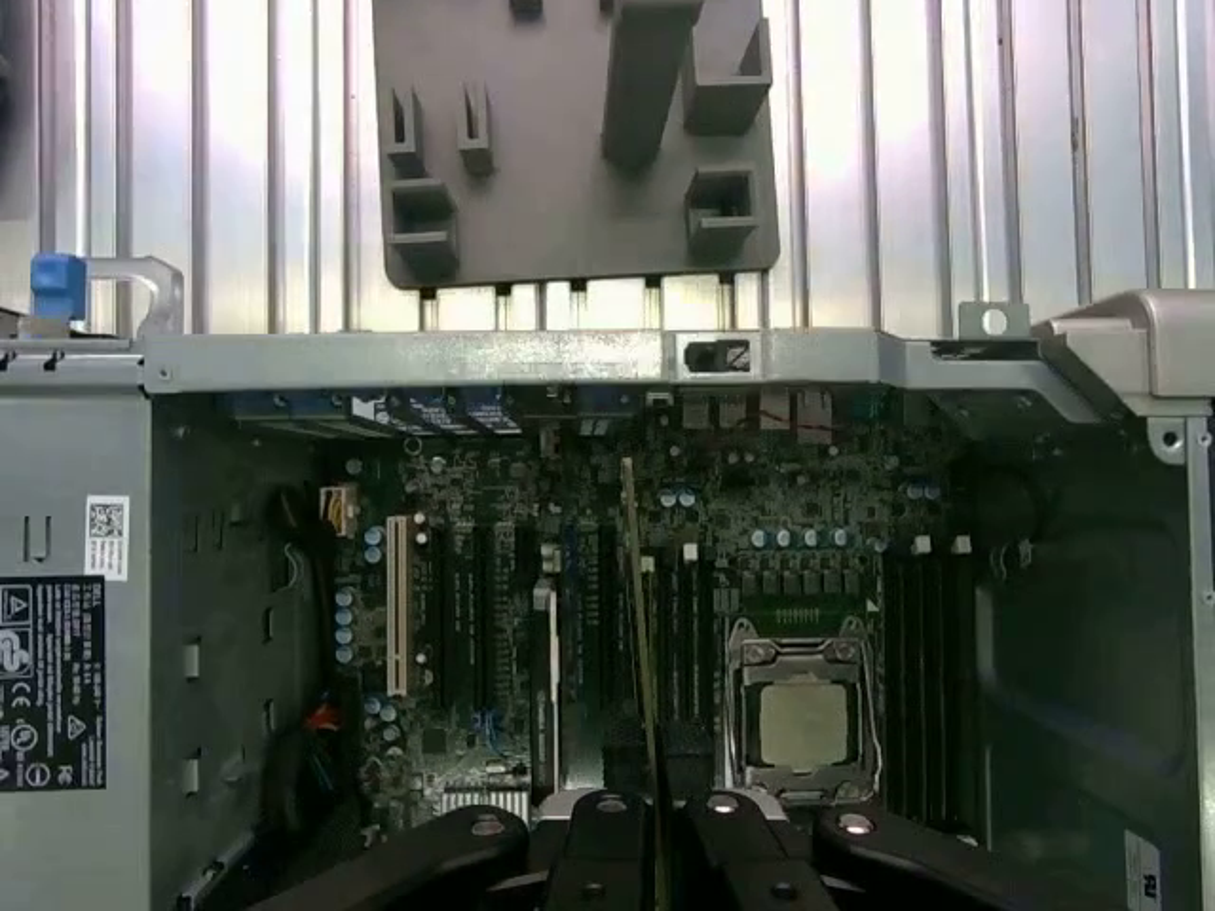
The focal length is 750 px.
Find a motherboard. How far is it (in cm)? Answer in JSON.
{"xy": [483, 593], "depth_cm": 37.1}
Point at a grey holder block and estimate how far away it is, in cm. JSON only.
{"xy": [652, 29], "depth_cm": 27.2}
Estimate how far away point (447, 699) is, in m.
0.365
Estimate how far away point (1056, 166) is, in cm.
41.0
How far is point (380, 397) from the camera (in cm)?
26.0
